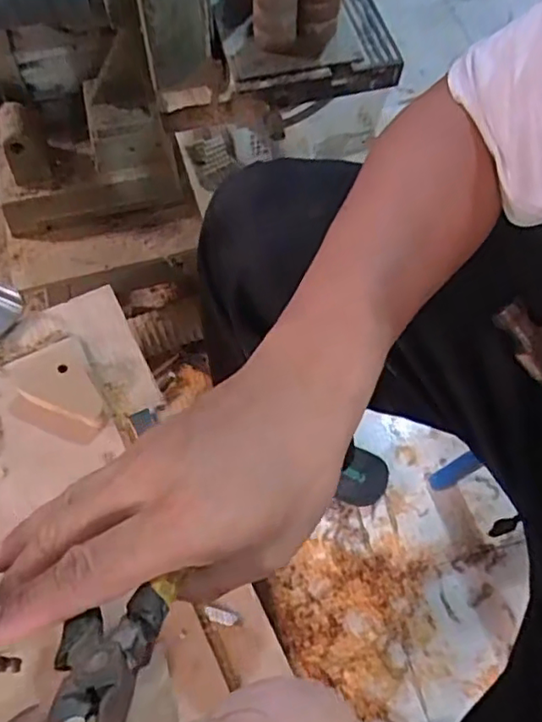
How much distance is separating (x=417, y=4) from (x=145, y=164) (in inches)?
38.09

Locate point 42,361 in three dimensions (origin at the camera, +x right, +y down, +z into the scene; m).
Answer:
(-0.174, 0.000, 0.469)

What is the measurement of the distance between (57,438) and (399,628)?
0.585 metres

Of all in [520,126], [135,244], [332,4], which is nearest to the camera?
[520,126]

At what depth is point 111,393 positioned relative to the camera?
1.502ft

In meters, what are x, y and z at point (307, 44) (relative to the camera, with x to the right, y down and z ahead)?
(0.033, -0.289, 0.553)

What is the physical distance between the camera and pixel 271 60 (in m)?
0.542

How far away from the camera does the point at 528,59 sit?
317 millimetres

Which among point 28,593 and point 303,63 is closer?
point 28,593

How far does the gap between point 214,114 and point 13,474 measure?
1.734 ft

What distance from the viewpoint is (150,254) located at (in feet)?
2.623

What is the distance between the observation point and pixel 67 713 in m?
0.200

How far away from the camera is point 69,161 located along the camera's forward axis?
769 millimetres

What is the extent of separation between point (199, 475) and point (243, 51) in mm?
451

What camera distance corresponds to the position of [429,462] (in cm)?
91.9

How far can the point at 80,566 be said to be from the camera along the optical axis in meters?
0.228

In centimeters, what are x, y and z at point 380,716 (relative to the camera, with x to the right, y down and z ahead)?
(13.4, 43.8, 77.2)

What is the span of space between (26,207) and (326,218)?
1.729 feet

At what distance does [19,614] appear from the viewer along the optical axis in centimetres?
22.7

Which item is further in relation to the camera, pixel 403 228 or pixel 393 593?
pixel 393 593

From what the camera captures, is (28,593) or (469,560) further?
(469,560)

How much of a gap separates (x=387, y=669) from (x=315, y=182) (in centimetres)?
65.1

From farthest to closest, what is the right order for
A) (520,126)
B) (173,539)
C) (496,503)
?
(496,503) > (520,126) > (173,539)
